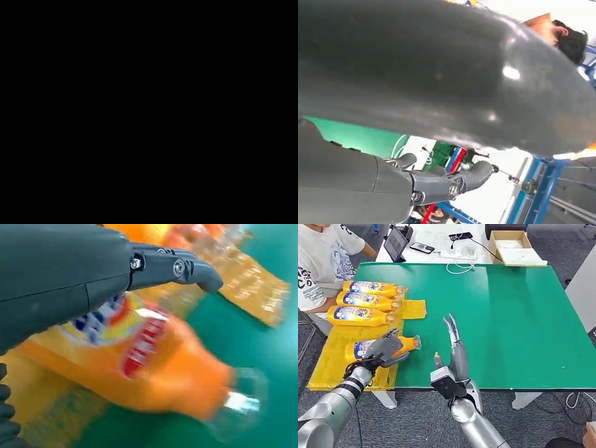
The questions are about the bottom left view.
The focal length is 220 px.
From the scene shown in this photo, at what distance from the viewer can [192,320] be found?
0.252 m

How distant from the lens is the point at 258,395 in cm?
22.7

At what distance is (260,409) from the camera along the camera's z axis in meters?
0.219

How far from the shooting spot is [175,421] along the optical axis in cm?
19.4

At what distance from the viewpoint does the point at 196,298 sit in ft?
0.890

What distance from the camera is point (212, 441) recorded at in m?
0.194
